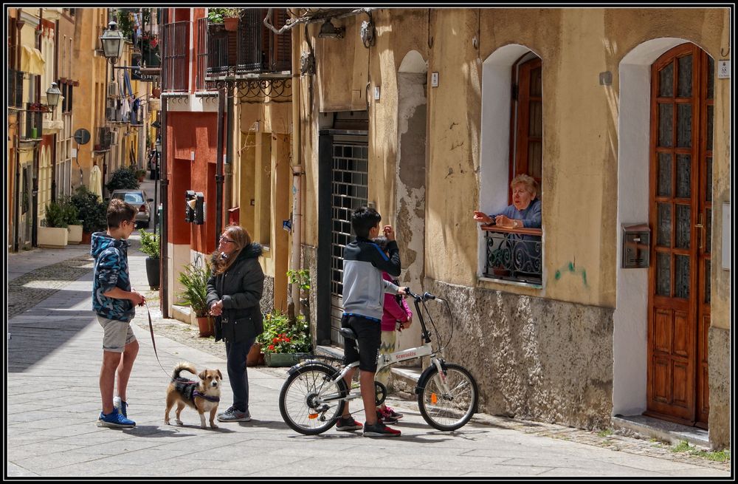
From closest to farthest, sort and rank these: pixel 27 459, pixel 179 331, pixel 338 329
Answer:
pixel 27 459 < pixel 338 329 < pixel 179 331

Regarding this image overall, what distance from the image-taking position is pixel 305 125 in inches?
617

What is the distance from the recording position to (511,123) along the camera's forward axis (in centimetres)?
1106

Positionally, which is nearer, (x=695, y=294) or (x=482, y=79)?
(x=695, y=294)

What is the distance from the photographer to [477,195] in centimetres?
1097

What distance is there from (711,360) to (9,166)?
3018cm

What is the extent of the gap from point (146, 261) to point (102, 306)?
17427 millimetres

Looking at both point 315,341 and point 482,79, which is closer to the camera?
point 482,79

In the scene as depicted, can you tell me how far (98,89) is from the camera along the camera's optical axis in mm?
58062

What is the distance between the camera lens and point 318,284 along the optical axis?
15273 mm

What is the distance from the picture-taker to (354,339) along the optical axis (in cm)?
925

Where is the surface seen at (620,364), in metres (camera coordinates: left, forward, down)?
(-1.97, 9.30, 0.96)

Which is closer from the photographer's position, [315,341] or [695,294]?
[695,294]

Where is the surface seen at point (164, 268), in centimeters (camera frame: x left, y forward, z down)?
(404, 2355, 53)

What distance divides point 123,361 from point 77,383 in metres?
3.13

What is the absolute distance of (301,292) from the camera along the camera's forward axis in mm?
15781

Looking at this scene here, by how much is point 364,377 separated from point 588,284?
77.1 inches

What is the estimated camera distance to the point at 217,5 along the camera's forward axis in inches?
341

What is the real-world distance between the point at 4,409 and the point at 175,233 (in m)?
15.2

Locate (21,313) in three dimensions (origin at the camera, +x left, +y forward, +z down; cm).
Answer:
(644, 2205, 133)

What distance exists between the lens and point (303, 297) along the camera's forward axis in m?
15.7

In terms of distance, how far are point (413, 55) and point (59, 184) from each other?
3702cm

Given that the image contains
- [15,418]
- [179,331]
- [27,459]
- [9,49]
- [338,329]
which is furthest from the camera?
[9,49]
